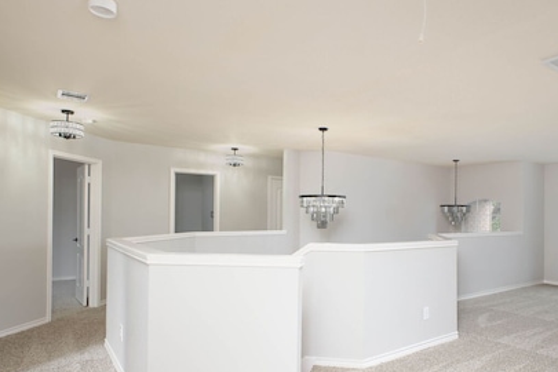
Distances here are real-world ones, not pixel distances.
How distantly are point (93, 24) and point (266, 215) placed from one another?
567cm

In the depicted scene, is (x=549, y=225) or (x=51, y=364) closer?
(x=51, y=364)

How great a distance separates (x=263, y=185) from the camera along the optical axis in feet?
25.9

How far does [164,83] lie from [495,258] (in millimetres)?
5691

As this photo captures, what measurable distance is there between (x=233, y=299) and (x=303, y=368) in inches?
49.1

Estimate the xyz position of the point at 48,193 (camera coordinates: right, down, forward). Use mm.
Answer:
(-2721, 118, 5182)

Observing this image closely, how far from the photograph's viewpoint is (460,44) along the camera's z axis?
2383 millimetres

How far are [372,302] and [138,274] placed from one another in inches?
75.0

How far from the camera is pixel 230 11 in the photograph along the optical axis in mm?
2215

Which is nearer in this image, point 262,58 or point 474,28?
point 474,28

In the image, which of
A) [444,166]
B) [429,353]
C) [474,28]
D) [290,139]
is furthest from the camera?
[444,166]

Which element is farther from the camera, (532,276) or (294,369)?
(532,276)

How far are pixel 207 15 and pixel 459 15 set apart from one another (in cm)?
134

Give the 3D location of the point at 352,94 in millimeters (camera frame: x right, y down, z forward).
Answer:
(654, -793, 3494)

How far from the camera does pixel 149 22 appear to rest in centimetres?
241

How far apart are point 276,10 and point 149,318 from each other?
1951mm

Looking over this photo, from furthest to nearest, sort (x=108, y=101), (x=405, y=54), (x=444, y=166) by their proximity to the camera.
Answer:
(x=444, y=166) → (x=108, y=101) → (x=405, y=54)

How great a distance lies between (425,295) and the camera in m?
3.69

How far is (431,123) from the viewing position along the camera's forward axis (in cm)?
442

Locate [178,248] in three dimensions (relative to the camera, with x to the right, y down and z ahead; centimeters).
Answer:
(-106, 69, 443)

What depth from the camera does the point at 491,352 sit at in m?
3.48

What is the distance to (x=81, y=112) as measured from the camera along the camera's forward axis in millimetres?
4625

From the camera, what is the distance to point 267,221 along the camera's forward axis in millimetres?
7871
